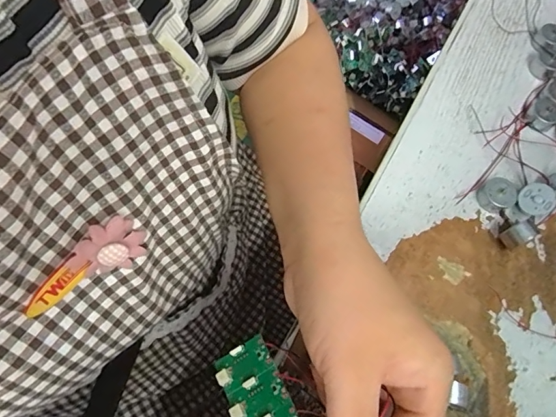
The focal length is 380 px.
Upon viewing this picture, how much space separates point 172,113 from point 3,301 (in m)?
0.114

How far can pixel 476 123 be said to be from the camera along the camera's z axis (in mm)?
304

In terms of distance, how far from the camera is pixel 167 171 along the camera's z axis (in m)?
0.210

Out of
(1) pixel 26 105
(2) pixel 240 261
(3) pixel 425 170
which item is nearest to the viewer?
(1) pixel 26 105

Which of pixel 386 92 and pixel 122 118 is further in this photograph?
pixel 386 92

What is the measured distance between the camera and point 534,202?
0.267 meters

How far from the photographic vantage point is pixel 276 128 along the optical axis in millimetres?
254

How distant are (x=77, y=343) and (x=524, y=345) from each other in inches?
10.78

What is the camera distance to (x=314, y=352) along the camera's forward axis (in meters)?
0.166

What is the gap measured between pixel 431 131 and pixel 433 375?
0.205m

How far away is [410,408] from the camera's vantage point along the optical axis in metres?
0.169

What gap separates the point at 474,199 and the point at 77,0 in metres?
0.273

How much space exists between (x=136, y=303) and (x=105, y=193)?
73mm

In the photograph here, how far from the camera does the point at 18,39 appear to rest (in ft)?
0.483

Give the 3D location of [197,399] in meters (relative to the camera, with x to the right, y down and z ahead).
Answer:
(-0.084, 0.202, 0.408)

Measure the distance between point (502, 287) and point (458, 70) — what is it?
0.189 metres

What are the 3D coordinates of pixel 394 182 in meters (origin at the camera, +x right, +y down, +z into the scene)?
(0.089, -0.020, 0.288)

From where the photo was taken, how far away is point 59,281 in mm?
194

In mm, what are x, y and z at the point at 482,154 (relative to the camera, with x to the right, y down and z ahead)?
(162, -43, 296)

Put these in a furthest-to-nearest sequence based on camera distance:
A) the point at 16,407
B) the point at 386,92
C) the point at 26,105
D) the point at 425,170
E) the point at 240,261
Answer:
the point at 386,92, the point at 240,261, the point at 425,170, the point at 16,407, the point at 26,105

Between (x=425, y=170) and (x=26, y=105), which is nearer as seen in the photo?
(x=26, y=105)

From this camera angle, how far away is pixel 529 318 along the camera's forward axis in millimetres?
252
